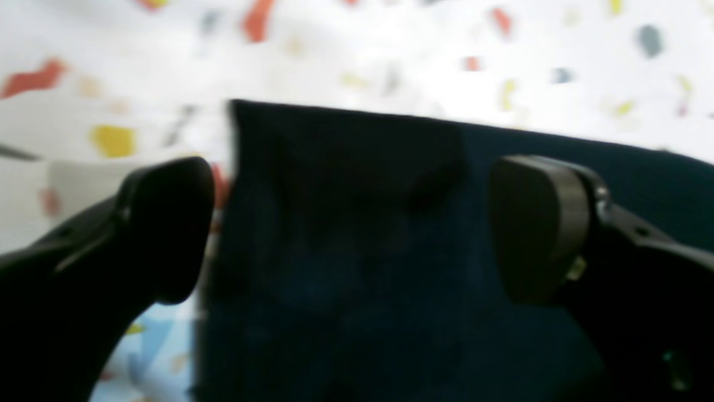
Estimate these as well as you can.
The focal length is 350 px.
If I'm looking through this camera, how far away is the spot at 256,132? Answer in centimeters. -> about 10.9 cm
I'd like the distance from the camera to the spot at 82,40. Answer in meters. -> about 0.106 m
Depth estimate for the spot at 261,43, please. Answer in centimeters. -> about 11.5 cm
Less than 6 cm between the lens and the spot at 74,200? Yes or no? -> no
